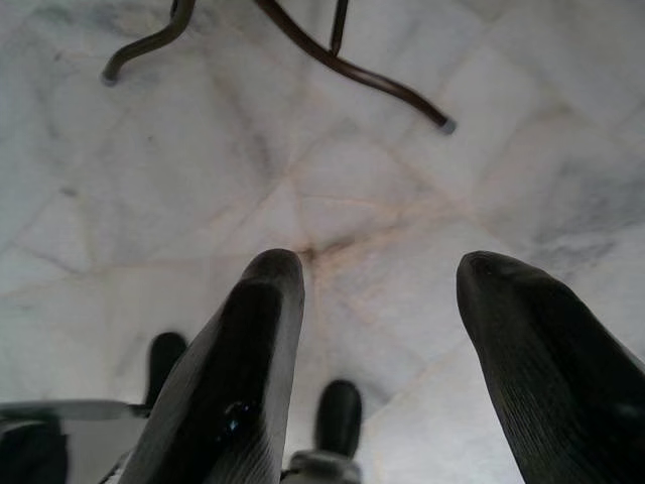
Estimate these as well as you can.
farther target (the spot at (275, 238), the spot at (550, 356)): spot at (275, 238)
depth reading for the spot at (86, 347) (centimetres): 69.5
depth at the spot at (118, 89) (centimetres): 82.5
